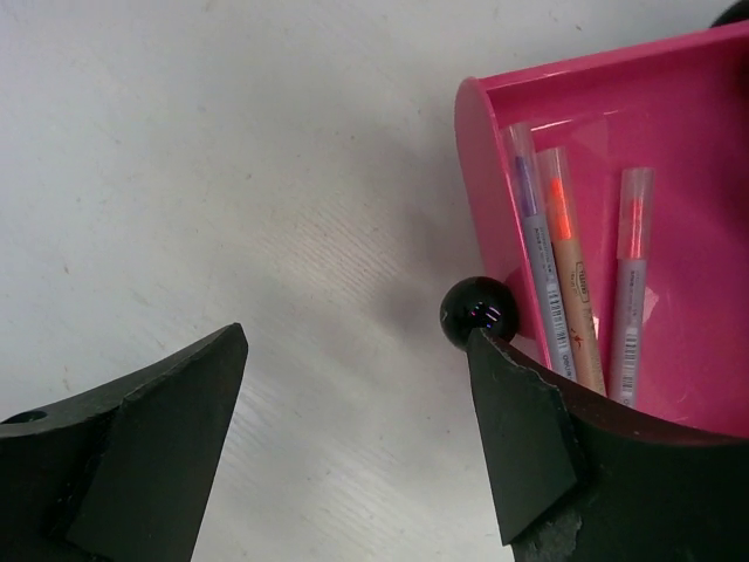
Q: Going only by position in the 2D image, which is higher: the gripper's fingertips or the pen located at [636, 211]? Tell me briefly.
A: In the 2D image, the pen located at [636, 211] appears higher than the gripper's fingertips.
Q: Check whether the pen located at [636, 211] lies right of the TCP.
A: Yep
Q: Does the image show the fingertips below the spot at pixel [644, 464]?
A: Nope.
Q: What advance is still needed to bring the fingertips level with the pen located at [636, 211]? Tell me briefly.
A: Something like 2.6 inches.
